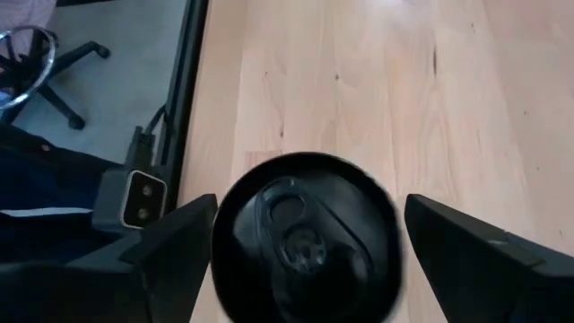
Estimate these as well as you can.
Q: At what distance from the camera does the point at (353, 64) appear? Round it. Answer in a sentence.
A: The image puts the point at (353, 64) at a depth of 0.28 metres.
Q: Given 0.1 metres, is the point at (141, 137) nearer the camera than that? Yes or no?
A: no
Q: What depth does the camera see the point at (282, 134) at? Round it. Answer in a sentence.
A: The point at (282, 134) lies at roughly 0.27 metres from the camera.
